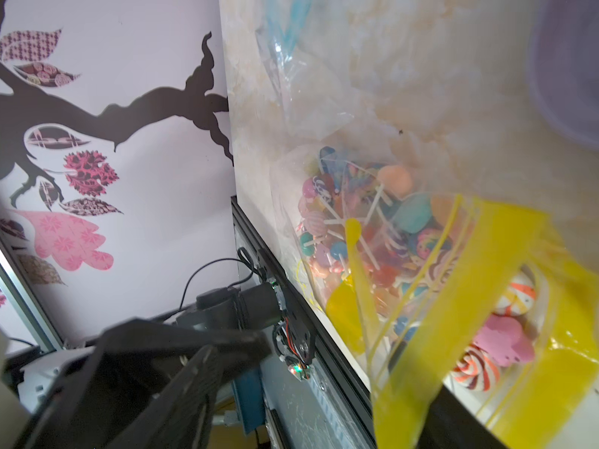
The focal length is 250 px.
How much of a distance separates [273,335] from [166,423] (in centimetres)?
39.6

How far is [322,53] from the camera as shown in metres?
0.21

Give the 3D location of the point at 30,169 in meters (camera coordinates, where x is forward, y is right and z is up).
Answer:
(0.445, -0.469, 0.090)

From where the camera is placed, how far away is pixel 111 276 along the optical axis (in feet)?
1.91

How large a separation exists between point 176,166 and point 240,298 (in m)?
0.34

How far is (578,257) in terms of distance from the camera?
98 mm

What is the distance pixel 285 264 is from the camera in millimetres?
386

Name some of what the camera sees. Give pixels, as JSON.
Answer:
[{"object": "yellow strip", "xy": [459, 311]}]

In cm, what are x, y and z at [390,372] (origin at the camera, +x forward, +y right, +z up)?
(8.4, 3.0, -4.5)

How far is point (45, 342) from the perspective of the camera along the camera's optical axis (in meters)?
0.55

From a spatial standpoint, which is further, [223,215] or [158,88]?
[223,215]

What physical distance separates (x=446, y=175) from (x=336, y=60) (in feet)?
0.41

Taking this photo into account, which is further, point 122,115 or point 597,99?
point 122,115

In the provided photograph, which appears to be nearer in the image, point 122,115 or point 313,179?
point 313,179

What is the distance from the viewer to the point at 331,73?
20.8 centimetres

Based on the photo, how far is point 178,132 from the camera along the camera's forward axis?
528 millimetres

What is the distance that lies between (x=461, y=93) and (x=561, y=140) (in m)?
0.05

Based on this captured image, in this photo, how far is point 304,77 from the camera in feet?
0.81
